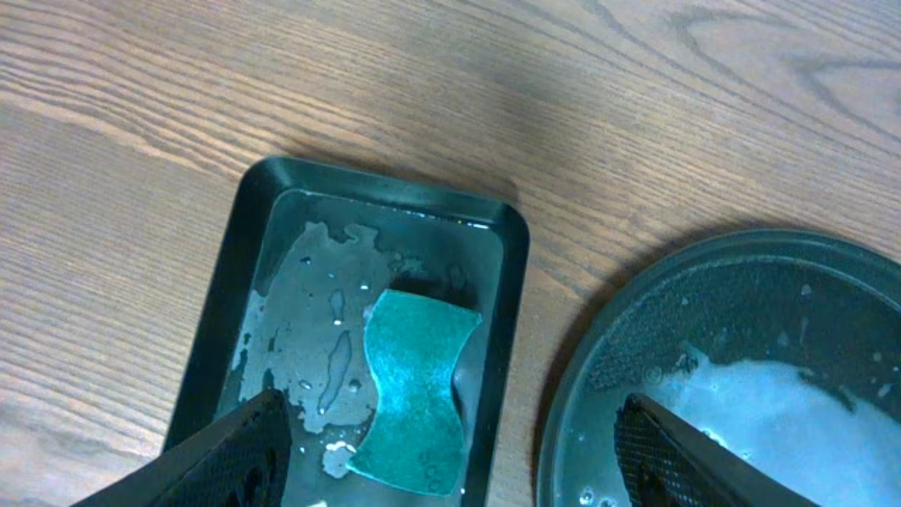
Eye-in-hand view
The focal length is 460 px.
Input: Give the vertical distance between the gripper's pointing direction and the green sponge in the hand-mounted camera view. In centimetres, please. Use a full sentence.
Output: In the end effector's frame, the green sponge's up/down displacement from the approach line is 15.6 centimetres down.
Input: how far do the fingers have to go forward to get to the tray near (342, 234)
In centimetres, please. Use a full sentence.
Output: Depth-wise, along the approach, the tray near (342, 234) lies in front of the fingers by 22.5 centimetres.
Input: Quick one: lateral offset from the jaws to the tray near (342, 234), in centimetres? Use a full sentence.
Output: The off-center distance of the tray near (342, 234) from the gripper centerline is 7.8 centimetres left.
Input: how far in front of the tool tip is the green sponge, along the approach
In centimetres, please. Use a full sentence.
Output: Ignoring sideways offset, the green sponge is ahead of the fingertips along the approach axis by 12.0 centimetres.
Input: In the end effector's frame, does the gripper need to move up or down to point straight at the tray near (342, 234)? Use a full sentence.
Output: In the gripper's own frame, pointing straight at the tray near (342, 234) requires the gripper to move down.
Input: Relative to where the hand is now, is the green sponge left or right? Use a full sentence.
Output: Relative to my fingers, the green sponge is on my left.
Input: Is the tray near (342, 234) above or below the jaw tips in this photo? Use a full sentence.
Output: The tray near (342, 234) appears above the jaw tips in the photo.
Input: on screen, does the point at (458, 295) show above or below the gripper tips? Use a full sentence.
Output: The point at (458, 295) appears above the gripper tips in the shot.
